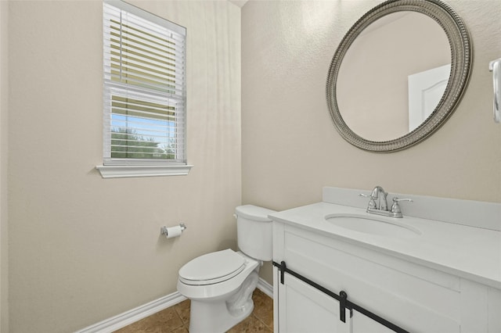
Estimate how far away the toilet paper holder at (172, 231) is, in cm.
161.5
